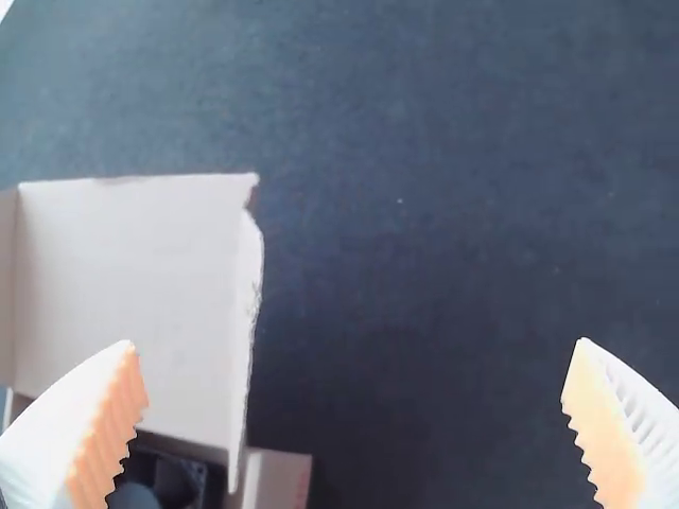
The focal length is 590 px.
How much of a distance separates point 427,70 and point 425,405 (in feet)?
0.812

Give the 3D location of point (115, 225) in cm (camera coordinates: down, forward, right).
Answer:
(-2.1, 27.7, -11.9)

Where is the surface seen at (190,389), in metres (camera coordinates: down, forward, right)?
(0.057, 0.259, -0.073)

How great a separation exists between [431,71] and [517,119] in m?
0.078

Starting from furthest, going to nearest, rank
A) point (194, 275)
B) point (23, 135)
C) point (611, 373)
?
point (23, 135) → point (194, 275) → point (611, 373)

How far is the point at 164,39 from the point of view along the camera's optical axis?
50.5 cm

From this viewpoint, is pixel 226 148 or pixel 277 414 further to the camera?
pixel 226 148

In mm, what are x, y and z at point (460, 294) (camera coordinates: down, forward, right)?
(16, 352, 69)

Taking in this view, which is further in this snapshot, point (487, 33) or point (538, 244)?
point (487, 33)

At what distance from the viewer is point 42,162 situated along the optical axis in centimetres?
48.3

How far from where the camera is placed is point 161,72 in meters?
0.486

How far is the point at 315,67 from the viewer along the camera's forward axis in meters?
0.444

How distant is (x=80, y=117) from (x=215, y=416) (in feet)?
1.235

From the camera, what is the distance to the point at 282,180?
1.344ft

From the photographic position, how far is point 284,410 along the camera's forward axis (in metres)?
0.349

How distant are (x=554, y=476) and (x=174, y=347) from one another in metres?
0.221

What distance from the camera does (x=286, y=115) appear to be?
43.2 cm

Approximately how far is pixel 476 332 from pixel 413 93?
0.185 metres

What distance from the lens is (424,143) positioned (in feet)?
1.300

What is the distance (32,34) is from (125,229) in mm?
522

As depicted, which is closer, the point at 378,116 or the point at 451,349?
the point at 451,349

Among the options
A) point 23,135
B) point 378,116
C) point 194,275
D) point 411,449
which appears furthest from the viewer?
point 23,135

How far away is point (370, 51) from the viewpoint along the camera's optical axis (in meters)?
0.439
